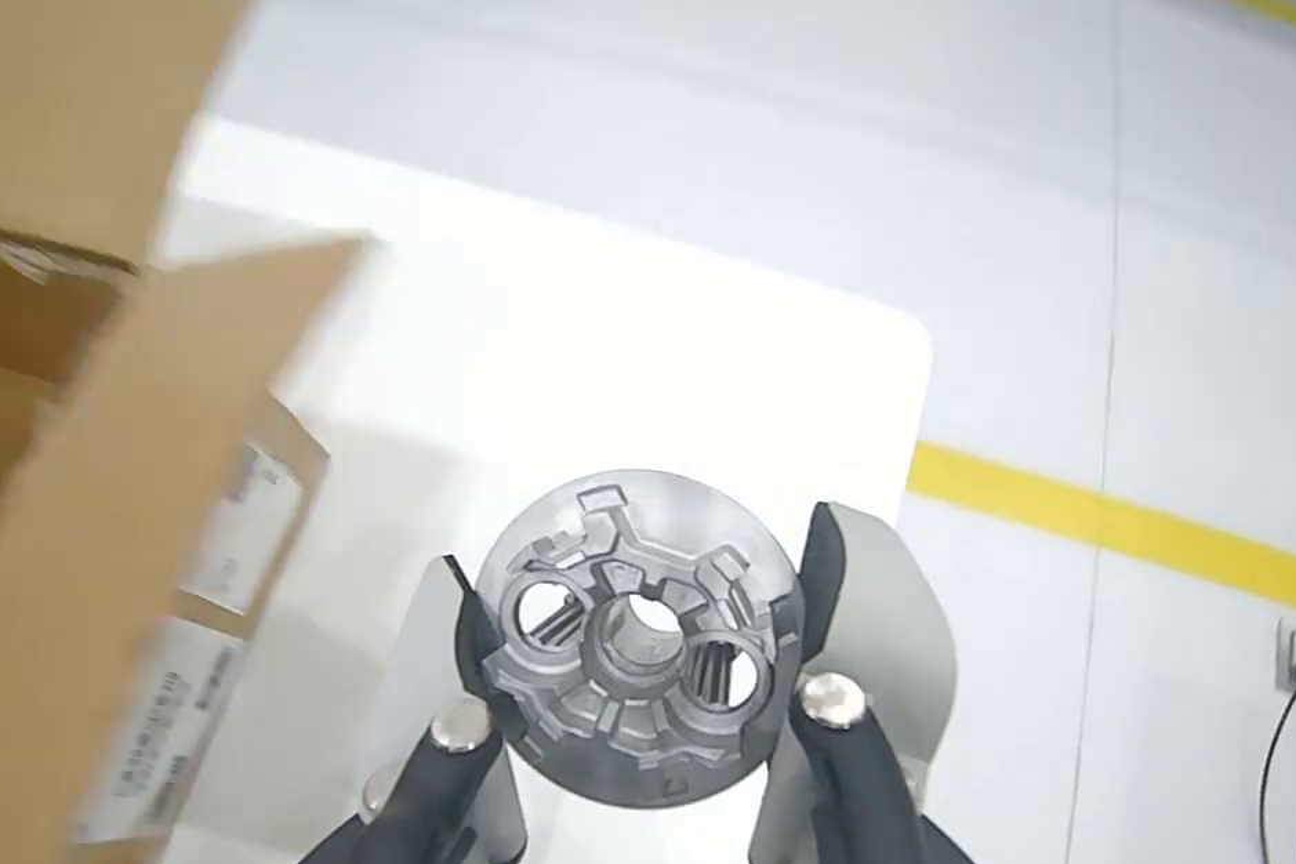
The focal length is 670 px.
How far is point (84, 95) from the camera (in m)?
0.234
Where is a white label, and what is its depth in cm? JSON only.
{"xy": [184, 682], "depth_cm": 29.8}
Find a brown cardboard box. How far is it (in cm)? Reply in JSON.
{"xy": [0, 101], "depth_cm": 23.6}
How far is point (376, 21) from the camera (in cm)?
129.6
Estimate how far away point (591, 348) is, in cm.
40.7
